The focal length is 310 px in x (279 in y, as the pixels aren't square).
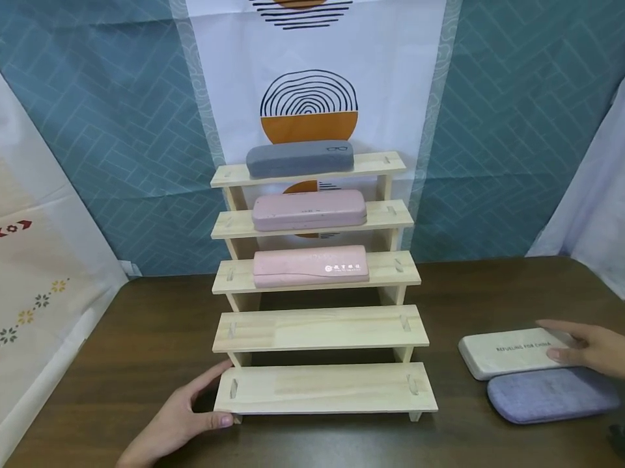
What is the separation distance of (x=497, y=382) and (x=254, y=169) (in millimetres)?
482

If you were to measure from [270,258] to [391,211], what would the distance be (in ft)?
0.65

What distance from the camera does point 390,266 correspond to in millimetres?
454

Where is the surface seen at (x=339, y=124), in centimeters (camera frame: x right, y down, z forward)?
(4.2, -19.3, 49.2)

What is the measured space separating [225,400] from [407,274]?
12.64 inches

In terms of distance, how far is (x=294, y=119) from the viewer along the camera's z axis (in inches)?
19.13

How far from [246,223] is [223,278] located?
3.90 inches

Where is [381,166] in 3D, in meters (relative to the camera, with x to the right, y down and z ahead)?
(0.105, -0.114, 0.471)

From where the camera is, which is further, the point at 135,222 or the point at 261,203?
the point at 135,222

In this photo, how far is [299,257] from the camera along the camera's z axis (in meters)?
0.44

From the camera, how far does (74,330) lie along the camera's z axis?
22.75 inches

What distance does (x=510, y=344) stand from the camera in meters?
0.48

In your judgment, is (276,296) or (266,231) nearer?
(266,231)

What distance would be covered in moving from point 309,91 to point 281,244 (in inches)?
12.90

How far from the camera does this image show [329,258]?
0.44m

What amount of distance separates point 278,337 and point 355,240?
0.29 m

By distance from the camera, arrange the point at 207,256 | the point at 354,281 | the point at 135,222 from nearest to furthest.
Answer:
1. the point at 354,281
2. the point at 135,222
3. the point at 207,256

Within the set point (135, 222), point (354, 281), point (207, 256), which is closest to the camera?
point (354, 281)

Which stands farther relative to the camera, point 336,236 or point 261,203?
point 336,236

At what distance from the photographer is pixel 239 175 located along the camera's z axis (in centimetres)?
49.1

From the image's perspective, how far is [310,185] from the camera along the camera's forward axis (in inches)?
22.53

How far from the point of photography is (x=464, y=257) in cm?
68.3

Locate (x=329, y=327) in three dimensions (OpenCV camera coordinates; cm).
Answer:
(2.4, 15.0, 44.7)
